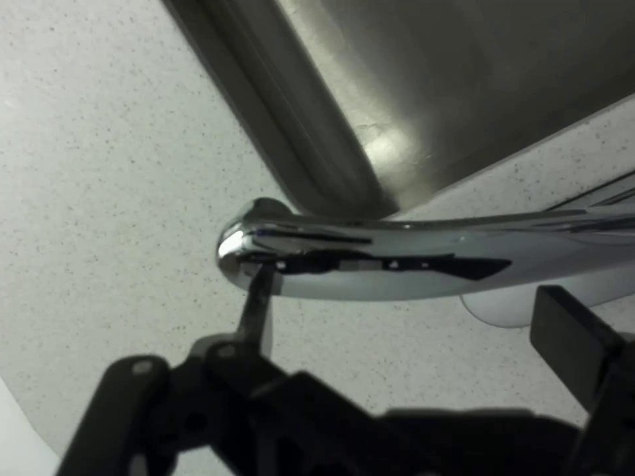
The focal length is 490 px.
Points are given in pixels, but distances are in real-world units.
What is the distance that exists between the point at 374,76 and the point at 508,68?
0.10 m

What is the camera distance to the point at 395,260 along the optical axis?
0.17 m

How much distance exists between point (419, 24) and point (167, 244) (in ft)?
0.85

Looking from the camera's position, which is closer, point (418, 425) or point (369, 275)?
point (418, 425)

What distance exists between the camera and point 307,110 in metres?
0.39

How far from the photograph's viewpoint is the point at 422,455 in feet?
0.24

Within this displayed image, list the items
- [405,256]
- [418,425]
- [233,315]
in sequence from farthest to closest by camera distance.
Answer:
[233,315]
[405,256]
[418,425]

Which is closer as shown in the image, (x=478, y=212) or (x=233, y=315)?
(x=478, y=212)

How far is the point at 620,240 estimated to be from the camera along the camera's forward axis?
7.43 inches

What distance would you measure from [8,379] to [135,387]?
0.36 meters

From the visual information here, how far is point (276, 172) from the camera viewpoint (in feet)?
0.94

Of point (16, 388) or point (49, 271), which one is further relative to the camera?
point (16, 388)

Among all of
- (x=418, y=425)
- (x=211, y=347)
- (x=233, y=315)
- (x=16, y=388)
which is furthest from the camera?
(x=16, y=388)

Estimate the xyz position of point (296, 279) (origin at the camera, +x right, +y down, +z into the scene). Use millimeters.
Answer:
(-8, 15, 168)

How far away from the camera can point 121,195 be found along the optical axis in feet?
1.00

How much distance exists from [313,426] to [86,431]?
0.138 ft

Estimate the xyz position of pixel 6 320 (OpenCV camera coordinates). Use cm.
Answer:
(-23.4, 6.2, 35.8)

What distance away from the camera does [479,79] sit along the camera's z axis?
390 millimetres

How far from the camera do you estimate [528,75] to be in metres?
0.38

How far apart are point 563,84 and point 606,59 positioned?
3.2 cm

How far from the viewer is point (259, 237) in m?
0.16

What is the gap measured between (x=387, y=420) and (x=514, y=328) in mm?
226

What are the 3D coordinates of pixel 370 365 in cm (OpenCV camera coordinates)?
(3.5, 8.4, 32.1)
